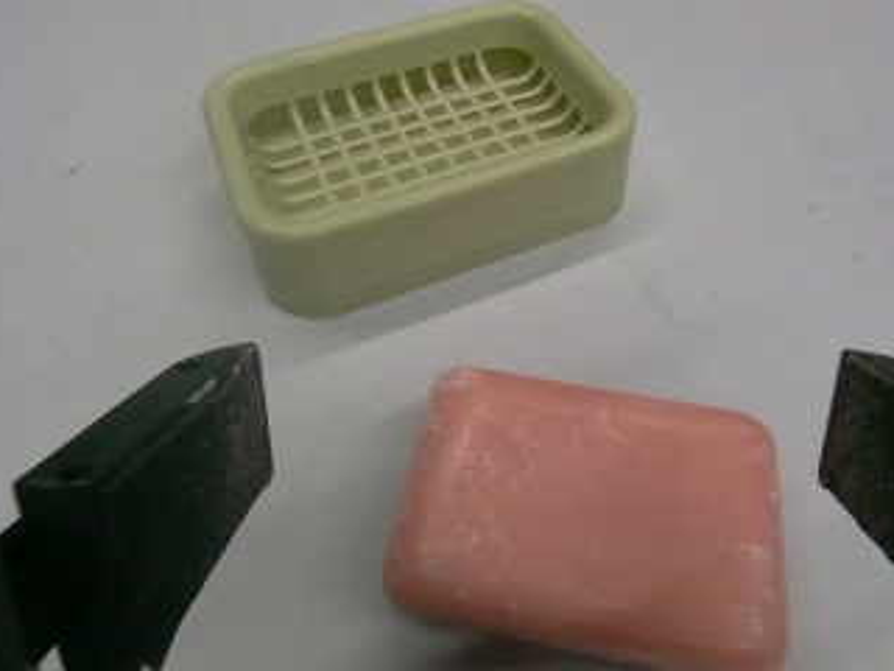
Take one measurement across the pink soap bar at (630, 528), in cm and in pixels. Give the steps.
True span ≈ 7.4 cm
Edges: (405, 487), (782, 556)
Apparent span = √((782 - 405)² + (556 - 487)²) = 383 px
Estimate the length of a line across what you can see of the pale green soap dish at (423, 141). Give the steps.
True span ≈ 11.8 cm
Edges: (237, 208), (616, 81)
Apparent span = √((616 - 237)² + (208 - 81)²) = 400 px
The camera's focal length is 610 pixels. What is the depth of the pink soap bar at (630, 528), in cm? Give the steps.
Distance = focal length · true span / apparent span = 610 · 7.4 / 383 = 11.8 cm
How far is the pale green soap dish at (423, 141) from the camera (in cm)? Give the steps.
Distance = focal length · true span / apparent span = 610 · 11.8 / 400 = 18.0 cm
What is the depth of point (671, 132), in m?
0.225
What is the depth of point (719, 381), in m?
0.167
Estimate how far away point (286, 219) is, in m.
0.156
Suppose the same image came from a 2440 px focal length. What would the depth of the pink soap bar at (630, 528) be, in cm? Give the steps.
Distance = focal length · true span / apparent span = 2440 · 7.4 / 383 = 47.1 cm
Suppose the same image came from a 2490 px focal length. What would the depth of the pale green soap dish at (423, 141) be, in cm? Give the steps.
Distance = focal length · true span / apparent span = 2490 · 11.8 / 400 = 73.5 cm
